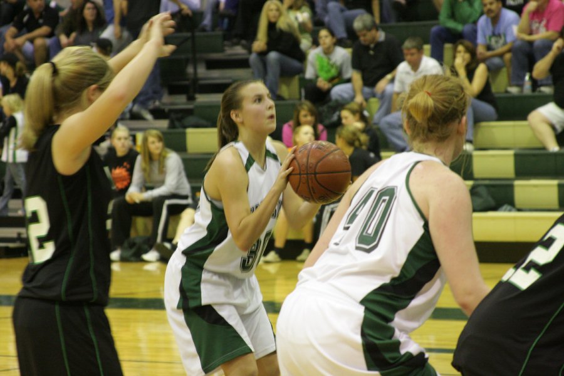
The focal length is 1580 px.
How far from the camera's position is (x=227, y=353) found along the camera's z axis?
233 inches

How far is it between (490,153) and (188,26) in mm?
7693

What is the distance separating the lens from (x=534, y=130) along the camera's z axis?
1705cm

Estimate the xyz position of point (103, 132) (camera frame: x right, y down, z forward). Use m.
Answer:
(-0.50, -0.16, 4.43)

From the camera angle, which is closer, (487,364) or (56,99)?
(487,364)

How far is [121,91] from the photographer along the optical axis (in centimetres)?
445

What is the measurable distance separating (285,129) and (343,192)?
38.6 feet

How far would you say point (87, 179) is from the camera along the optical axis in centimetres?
475

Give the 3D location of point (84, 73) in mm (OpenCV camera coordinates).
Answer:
(-596, -347, 4762)

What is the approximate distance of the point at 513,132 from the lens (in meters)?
17.9

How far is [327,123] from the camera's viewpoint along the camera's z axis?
18.4m

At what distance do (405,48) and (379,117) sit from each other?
138cm

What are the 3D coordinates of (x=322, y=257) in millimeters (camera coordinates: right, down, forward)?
(113, 193, 4406)

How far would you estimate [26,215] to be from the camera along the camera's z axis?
483cm

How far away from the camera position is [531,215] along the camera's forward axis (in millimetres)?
15430

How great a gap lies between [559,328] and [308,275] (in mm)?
841

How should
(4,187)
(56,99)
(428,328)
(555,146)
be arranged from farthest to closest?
(4,187)
(555,146)
(428,328)
(56,99)

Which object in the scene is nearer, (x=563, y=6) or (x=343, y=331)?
(x=343, y=331)

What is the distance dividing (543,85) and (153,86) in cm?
623

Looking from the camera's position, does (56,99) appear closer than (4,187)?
Yes

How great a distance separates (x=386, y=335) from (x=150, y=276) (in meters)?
11.5

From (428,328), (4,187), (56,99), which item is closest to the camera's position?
(56,99)

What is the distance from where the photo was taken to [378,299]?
4070mm
